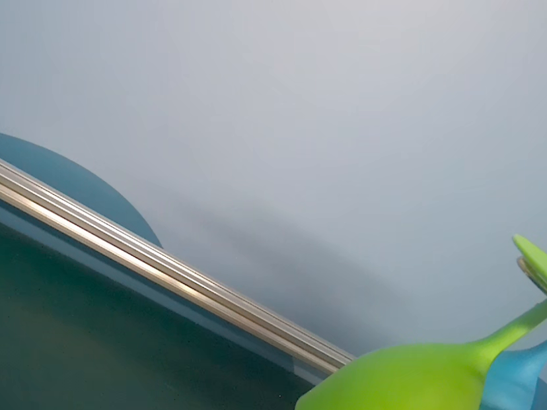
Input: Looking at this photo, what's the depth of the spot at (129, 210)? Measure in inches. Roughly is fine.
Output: About 22 inches.
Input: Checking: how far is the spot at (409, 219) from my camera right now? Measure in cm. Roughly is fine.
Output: About 61 centimetres.
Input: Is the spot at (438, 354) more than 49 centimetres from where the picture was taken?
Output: No.
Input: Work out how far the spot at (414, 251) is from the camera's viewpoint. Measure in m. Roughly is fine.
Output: About 0.64 metres.
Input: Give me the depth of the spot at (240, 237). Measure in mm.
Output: About 594 millimetres.
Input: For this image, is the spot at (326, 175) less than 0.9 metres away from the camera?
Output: Yes.
